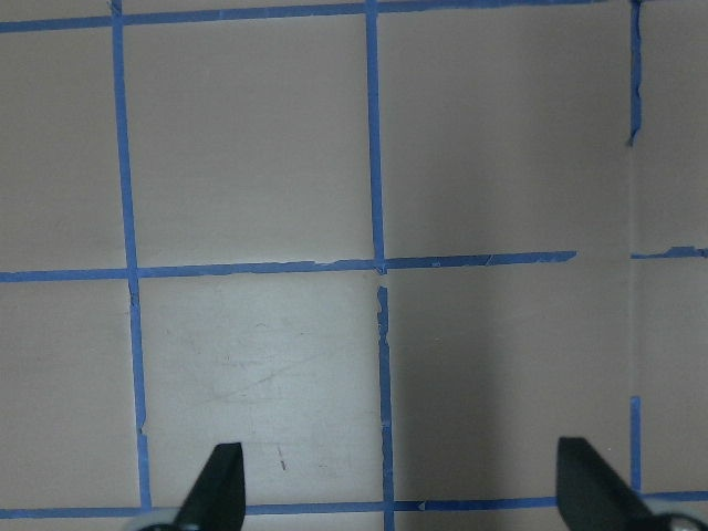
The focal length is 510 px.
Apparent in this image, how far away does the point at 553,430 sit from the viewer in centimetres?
49.8

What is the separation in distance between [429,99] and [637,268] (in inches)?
10.02

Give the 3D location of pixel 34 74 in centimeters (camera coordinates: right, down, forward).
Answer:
(-30.7, -18.4, 48.7)

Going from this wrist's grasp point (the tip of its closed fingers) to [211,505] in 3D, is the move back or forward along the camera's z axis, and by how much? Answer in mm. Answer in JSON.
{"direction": "back", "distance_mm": 46}

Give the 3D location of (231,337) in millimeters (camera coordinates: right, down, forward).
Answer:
(-122, 68, 499)

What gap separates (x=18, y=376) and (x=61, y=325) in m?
0.068

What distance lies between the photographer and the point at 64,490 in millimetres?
511

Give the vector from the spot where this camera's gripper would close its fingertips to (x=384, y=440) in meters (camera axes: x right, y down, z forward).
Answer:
(0.014, 0.112, 0.342)

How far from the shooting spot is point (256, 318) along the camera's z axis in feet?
1.632

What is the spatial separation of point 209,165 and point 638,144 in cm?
40.6

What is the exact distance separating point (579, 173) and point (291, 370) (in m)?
0.333

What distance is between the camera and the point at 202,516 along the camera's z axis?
110 millimetres

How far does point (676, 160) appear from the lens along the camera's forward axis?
0.481 m

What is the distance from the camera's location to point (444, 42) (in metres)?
0.479

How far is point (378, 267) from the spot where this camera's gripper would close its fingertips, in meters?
0.337

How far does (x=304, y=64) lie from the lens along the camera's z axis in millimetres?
482

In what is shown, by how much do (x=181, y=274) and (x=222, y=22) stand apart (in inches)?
9.51

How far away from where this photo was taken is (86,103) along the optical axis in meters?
0.488

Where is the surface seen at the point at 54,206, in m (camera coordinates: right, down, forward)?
(-0.292, -0.059, 0.495)

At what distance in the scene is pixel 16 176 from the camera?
19.43 inches

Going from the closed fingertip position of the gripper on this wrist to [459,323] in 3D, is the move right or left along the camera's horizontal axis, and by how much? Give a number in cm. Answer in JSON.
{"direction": "right", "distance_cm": 8.6}

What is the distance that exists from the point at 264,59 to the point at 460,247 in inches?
10.09
